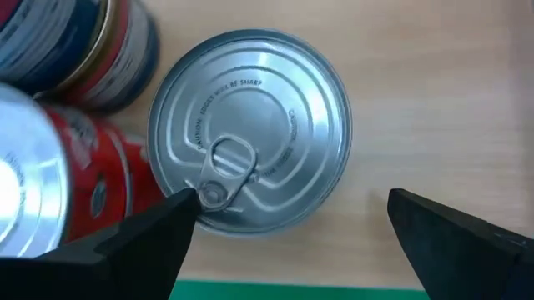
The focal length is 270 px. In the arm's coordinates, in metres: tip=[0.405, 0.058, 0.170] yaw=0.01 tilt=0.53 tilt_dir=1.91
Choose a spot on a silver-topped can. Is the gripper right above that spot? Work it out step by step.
Silver-topped can: pixel (251, 134)
Going straight down, the gripper lands at: (294, 199)
Offset right in the image ≈ -0.015 m
Offset up in the image ≈ 0.025 m
Image right, in the arm's axes = (cos(yaw), sin(yaw)) = (cos(0.01), sin(0.01)) = (1.000, 0.010)
Image up, in the arm's axes = (-sin(yaw), cos(yaw)) = (-0.010, 1.000)
Move = offset right × image right + offset up × image up = -0.015 × (1.000, 0.010) + 0.025 × (-0.010, 1.000) = (-0.015, 0.025) m
Goal = tip + move = (0.405, 0.058) + (-0.015, 0.025) = (0.390, 0.083) m
Length of the move = √((-0.015)² + 0.025²) = 0.029 m
Lined up (within 0.02 m)? 0.029 ≥ 0.02, so no
